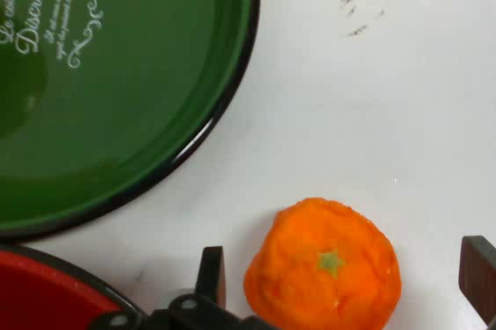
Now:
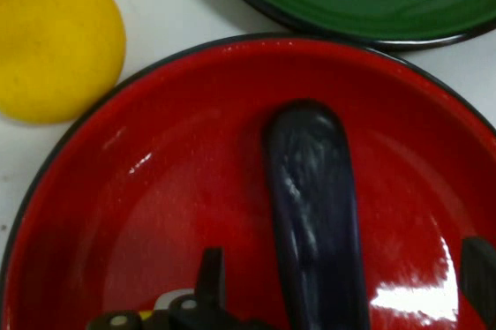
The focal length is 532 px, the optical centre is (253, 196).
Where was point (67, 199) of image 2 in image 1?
out of view
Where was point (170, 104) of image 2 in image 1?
out of view
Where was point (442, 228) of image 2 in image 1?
out of view
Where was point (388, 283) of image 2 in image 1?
out of view
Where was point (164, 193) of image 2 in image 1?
out of view
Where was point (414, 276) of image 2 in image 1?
out of view
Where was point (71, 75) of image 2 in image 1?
out of view
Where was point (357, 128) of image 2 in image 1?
[7, 318]
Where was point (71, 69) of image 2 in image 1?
out of view
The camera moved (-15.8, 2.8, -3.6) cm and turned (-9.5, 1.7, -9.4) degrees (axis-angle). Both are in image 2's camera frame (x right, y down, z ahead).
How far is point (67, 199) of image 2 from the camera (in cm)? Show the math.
Match in image 1: out of view, so can't triangulate
Estimated depth ≈ 22.9 cm
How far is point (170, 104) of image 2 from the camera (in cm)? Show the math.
Match in image 1: out of view, so can't triangulate
Estimated depth ≈ 23.9 cm
